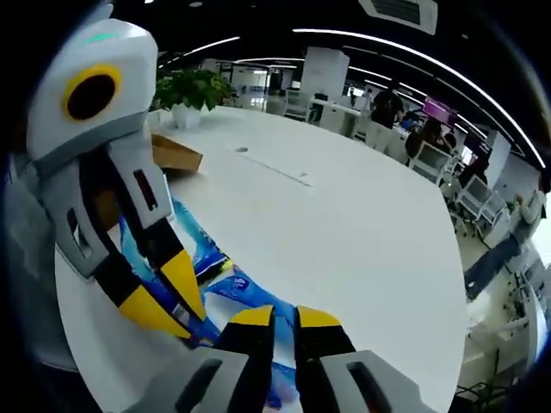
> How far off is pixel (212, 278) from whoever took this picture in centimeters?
Roughly 17.5 centimeters.
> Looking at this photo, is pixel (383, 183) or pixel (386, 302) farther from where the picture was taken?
Pixel (383, 183).
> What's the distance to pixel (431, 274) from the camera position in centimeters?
Roughly 25.7 centimeters.
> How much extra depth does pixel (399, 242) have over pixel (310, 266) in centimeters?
Roughly 6.3 centimeters.
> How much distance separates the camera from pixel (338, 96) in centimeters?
Roughly 423.2 centimeters.
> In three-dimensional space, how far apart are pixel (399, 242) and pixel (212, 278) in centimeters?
Roughly 33.7 centimeters.
